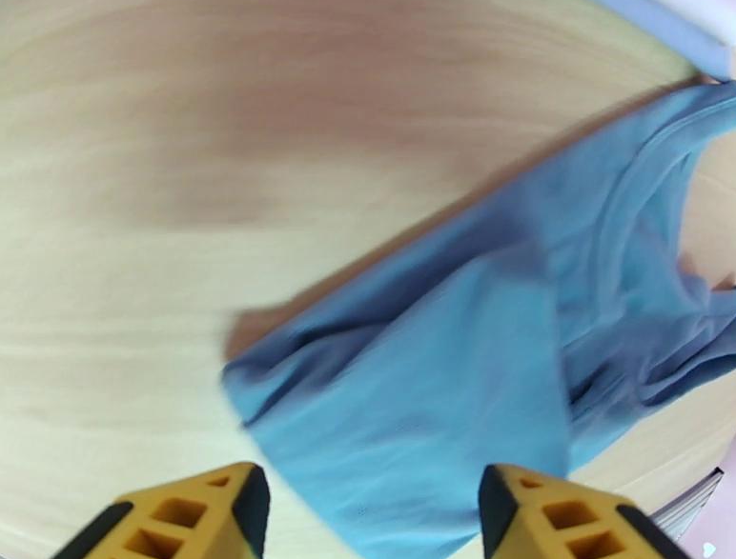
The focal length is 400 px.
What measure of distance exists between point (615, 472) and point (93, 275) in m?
0.377

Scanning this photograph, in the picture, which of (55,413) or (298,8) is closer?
(298,8)

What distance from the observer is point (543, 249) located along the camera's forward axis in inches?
6.36

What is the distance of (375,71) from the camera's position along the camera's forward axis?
137mm

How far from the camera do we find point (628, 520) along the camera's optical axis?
0.053 m

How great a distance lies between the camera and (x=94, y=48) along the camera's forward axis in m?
0.109

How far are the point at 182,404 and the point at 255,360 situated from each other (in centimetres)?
4.7

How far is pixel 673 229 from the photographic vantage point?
181 millimetres

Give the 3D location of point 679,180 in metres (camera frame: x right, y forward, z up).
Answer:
(0.185, 0.174, 0.060)

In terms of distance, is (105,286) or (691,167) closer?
(105,286)

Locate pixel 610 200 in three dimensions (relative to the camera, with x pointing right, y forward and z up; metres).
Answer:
(0.113, 0.158, 0.037)

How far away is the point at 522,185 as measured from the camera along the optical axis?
0.155 metres

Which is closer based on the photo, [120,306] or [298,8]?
[298,8]

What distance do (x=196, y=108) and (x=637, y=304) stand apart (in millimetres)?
234

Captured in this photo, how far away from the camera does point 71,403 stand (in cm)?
15.1

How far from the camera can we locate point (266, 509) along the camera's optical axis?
0.288ft

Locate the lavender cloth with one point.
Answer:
(670, 19)

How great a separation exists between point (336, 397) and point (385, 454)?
0.145 ft
